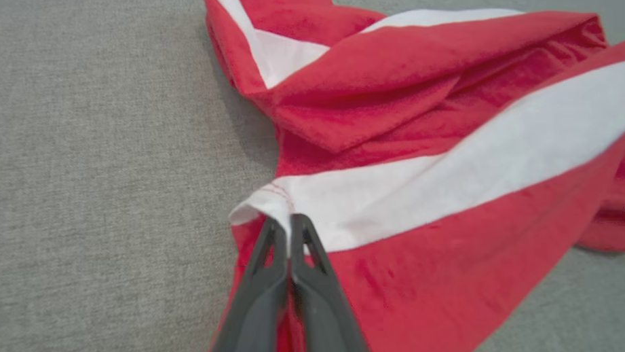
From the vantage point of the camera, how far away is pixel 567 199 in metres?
0.15

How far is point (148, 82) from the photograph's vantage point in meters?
0.17

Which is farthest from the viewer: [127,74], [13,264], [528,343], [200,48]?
[200,48]

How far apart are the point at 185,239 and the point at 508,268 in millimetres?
131

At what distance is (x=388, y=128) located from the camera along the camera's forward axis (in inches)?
5.69

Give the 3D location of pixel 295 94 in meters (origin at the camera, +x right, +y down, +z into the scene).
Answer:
(-0.006, -0.029, 0.122)

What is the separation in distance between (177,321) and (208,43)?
0.15m

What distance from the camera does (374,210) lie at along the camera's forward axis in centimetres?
12.9

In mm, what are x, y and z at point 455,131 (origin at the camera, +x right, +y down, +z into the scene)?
(69, -21, 163)

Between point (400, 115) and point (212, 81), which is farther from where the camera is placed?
point (212, 81)

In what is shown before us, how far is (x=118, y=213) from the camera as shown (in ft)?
0.41

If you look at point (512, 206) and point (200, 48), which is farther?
point (200, 48)

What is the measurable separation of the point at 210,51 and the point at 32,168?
0.11 m

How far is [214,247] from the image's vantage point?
127mm

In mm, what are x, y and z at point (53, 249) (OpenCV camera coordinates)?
(-95, 27, 114)

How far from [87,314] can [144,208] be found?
0.04m

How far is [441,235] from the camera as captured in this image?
0.429 feet

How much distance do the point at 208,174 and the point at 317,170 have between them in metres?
0.05

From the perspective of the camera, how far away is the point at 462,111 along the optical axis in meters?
0.17

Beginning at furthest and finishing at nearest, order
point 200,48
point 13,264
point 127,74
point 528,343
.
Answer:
point 200,48
point 127,74
point 528,343
point 13,264

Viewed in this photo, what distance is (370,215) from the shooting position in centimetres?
12.8

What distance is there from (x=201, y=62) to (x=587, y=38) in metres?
0.21
